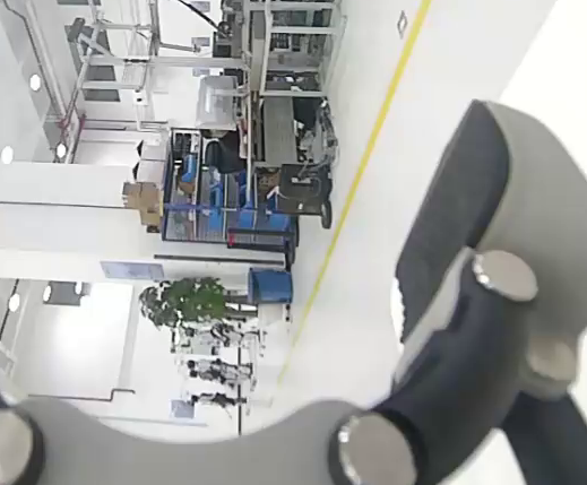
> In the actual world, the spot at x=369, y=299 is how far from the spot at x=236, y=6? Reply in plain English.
My estimate is 2.6m.
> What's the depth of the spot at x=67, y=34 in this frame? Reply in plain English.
It's 7.1m away.
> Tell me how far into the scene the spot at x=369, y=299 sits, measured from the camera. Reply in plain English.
That's 3.6m.
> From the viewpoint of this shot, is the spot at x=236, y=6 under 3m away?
no
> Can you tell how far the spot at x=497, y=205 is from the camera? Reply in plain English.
Approximately 0.1m.
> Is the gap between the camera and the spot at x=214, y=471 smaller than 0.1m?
yes
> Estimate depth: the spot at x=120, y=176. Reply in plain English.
The spot at x=120, y=176 sits about 5.6m away.
